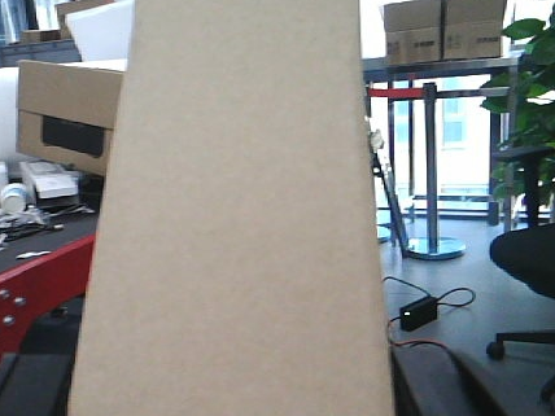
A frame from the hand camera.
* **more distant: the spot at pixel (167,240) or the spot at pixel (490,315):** The spot at pixel (490,315)
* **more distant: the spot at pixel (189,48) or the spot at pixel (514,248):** The spot at pixel (514,248)
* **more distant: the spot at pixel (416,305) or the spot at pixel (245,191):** The spot at pixel (416,305)
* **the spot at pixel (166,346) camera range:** 8.6 centimeters
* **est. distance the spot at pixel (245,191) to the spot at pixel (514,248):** 242.0 centimeters
